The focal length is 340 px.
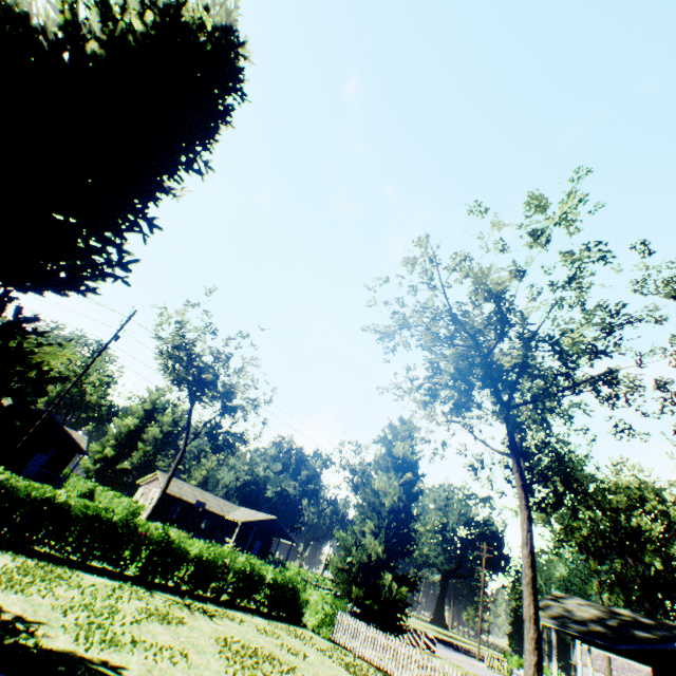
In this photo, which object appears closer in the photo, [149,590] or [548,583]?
[149,590]

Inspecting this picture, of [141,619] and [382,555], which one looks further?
[382,555]

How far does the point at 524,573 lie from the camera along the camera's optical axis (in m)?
15.3

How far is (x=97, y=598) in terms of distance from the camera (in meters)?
10.6

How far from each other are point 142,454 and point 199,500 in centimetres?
3964

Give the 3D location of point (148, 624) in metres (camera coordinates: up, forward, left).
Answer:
(-8.65, 10.20, 5.72)

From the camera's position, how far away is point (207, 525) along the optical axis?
48906 millimetres

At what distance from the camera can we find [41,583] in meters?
10.1

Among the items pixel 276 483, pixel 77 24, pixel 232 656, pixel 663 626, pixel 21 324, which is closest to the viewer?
pixel 21 324

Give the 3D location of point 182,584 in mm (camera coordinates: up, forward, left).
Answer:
(-12040, 16500, 7605)

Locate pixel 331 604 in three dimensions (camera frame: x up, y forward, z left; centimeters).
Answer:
(-1468, 1861, 38)

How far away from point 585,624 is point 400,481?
42.1ft

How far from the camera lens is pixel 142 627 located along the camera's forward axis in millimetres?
9758

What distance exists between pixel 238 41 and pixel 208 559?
23595mm

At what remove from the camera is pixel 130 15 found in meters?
10.9

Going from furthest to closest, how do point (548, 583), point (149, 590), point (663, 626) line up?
point (548, 583) → point (663, 626) → point (149, 590)

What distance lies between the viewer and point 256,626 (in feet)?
49.1

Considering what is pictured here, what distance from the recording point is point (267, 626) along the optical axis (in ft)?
51.9

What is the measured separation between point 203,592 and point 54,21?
22452 millimetres

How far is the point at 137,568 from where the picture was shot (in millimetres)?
16719

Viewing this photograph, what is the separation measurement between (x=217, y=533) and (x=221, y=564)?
3780cm

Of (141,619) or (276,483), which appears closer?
(141,619)

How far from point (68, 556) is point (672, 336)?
90.5ft
